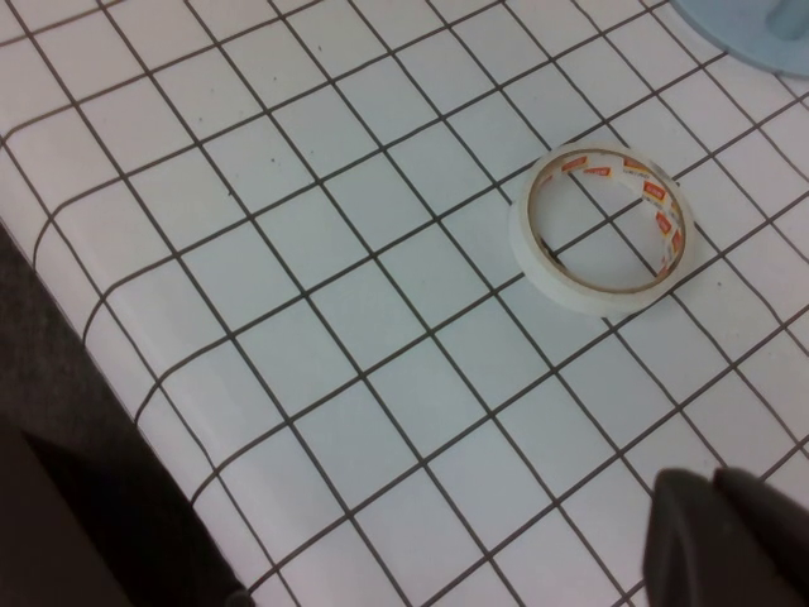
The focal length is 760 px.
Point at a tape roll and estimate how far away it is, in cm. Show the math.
Position in the image: (616, 163)
Endpoints: (535, 165), (664, 293)
Span in the image = sqrt((664 - 535)^2 + (293 - 165)^2) = 182 px
Actual span: about 8.9 cm
Depth = focal length * actual span / span in the image = 760 * 8.9 / 182 = 37.2 cm
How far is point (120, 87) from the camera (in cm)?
38.3
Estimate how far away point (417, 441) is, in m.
0.34
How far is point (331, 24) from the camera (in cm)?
41.9
